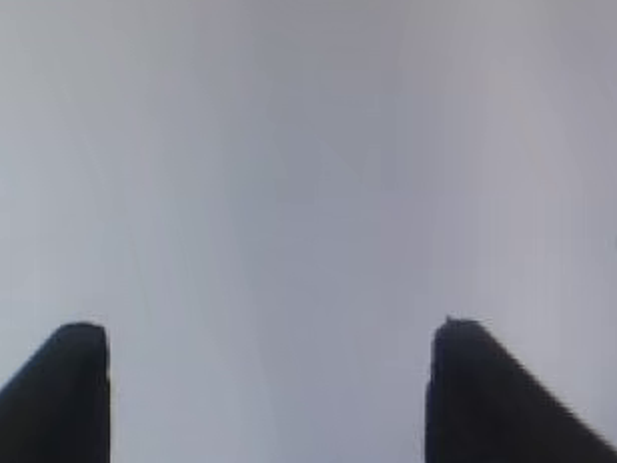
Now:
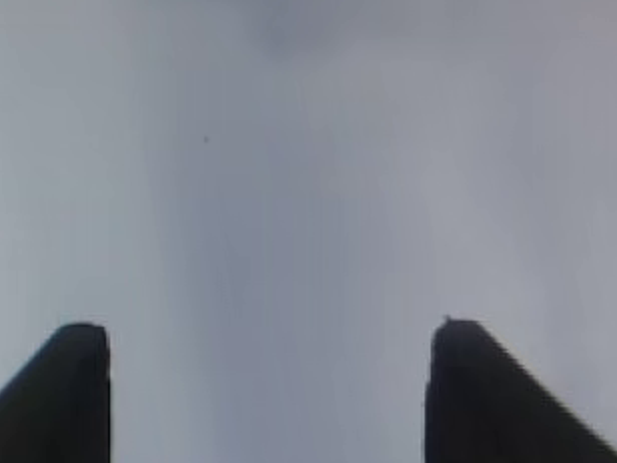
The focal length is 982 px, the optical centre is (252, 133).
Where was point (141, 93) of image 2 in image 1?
[206, 311]
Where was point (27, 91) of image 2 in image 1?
[93, 312]
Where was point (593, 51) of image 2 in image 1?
out of view
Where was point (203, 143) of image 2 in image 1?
[266, 359]
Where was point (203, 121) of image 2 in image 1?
[267, 337]
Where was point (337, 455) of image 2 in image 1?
out of view
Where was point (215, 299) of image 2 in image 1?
out of view
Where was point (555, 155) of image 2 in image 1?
out of view
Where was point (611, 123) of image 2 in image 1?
out of view
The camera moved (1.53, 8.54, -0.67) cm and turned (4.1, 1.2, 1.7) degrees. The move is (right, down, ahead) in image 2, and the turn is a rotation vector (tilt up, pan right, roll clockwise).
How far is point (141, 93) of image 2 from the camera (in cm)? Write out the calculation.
Match in image 1: (206, 311)
Lens distortion: small
Without the rotation = (206, 311) rotated by (-4.1, -1.2, -1.7) degrees = (191, 387)
Disparity in y = 387 - 93 = 294 px
Pixels from centre = 387 - 133 = 254 px
Depth = (focal length × move down - pixels from centre × move ahead) / disparity = (982 × 8.54 - 254 × (-0.67)) / 294 = (8386.28 - (-170.18)) / 294 = 8556.46 / 294 = 29.1 cm
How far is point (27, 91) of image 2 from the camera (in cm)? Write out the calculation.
Match in image 1: (93, 312)
Lens distortion: small
Without the rotation = (93, 312) rotated by (-4.1, -1.2, -1.7) degrees = (76, 392)
Disparity in y = 392 - 91 = 301 px
Pixels from centre = 392 - 133 = 259 px
Depth = (focal length × move down - pixels from centre × move ahead) / disparity = (982 × 8.54 - 259 × (-0.67)) / 301 = (8386.28 - (-173.53)) / 301 = 8559.81 / 301 = 28.4 cm
